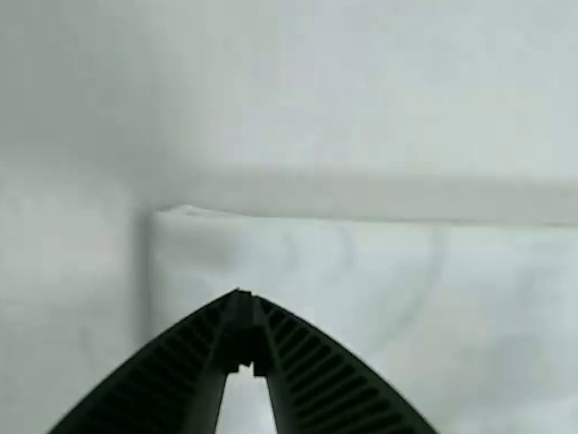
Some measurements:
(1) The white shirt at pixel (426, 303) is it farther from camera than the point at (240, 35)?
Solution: yes
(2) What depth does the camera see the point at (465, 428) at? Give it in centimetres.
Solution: approximately 19 cm
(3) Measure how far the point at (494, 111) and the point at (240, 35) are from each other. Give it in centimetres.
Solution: approximately 8 cm
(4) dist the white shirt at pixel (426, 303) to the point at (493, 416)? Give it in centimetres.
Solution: approximately 5 cm
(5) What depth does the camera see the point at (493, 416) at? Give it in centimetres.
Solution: approximately 19 cm
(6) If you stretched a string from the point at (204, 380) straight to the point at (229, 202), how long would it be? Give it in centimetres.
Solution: approximately 7 cm
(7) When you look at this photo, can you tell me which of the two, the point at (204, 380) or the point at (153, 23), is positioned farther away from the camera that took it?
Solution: the point at (153, 23)
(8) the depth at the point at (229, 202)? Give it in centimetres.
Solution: approximately 15 cm
